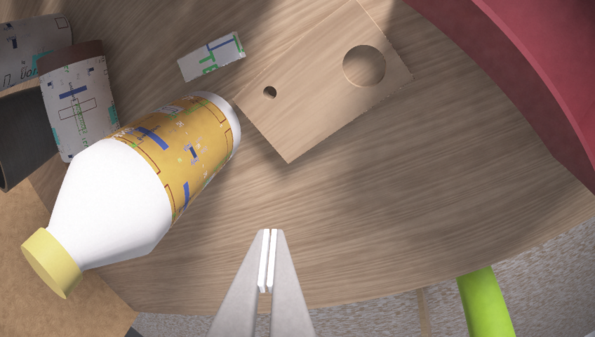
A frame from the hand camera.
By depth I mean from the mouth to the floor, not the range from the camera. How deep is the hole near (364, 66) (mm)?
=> 6 millimetres
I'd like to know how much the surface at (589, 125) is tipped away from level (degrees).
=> 90°
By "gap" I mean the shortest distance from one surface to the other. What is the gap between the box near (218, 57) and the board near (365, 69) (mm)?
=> 17 millimetres
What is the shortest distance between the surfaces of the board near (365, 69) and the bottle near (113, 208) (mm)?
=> 10 millimetres
